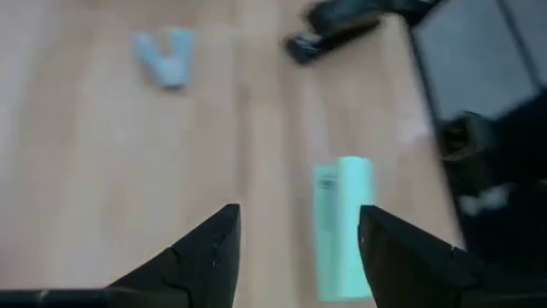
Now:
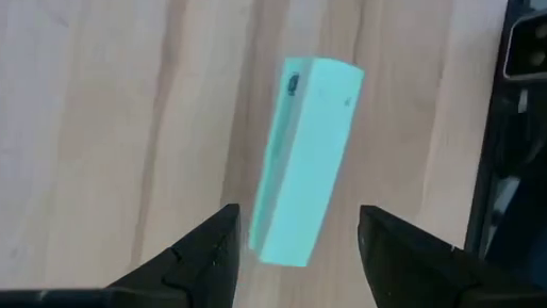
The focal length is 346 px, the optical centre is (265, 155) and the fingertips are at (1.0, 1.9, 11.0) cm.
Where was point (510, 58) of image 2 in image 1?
[444, 147]
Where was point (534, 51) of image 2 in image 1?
[455, 140]
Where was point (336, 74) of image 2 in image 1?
[354, 164]
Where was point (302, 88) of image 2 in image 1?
[337, 176]
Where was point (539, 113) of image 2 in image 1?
[472, 176]
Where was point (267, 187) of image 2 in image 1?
[325, 248]
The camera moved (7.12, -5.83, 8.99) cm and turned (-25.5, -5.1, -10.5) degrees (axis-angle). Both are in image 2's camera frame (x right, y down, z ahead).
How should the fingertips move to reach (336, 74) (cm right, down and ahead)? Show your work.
Same point in image 1: (354, 164)
Lens distortion: small
Corrected for the turn = (354, 164) rotated by (25.5, 5.1, 10.5) degrees = (409, 22)
Disparity in x = 409 − 336 = 73 px
Pixels from centre = 409 − 265 = 144 px
Depth = (focal length × move right − pixels from centre × move ahead) ÷ disparity = (346 × 7.12 − 144 × 8.99) ÷ 73 = (2463.52 − 1294.56) ÷ 73 = 1168.96 ÷ 73 = 16.0 cm
Right of the camera = (x − centre x) × depth ÷ focal length = (336 − 265) × 16.0 ÷ 346 = 3.3 cm
Down from the camera = (y − centre y) × depth ÷ focal length = (74 − 155) × 16.0 ÷ 346 = -3.7 cm
From the fingertips = (right, down, depth) − fingertips = (3.3, -3.7, 16.0) − (1.0, 1.9, 11.0) = (2.3, -5.6, 5.0) cm
Would closing now pinch that exact spot? no
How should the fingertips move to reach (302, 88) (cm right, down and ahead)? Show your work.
Same point in image 1: (337, 176)
Lens distortion: small
Corrected for the turn = (337, 176) rotated by (25.5, 5.1, 10.5) degrees = (386, 32)
Disparity in x = 386 − 302 = 84 px
Pixels from centre = 386 − 265 = 121 px
Depth = (focal length × move right − pixels from centre × move ahead) ÷ disparity = (346 × 7.12 − 121 × 8.99) ÷ 84 = (2463.52 − 1087.79) ÷ 84 = 1375.73 ÷ 84 = 16.4 cm
Right of the camera = (x − centre x) × depth ÷ focal length = (302 − 265) × 16.4 ÷ 346 = 1.8 cm
Down from the camera = (y − centre y) × depth ÷ focal length = (88 − 155) × 16.4 ÷ 346 = -3.2 cm
From the fingertips = (right, down, depth) − fingertips = (1.8, -3.2, 16.4) − (1.0, 1.9, 11.0) = (0.8, -5.1, 5.4) cm
Would closing now pinch that exact spot? no
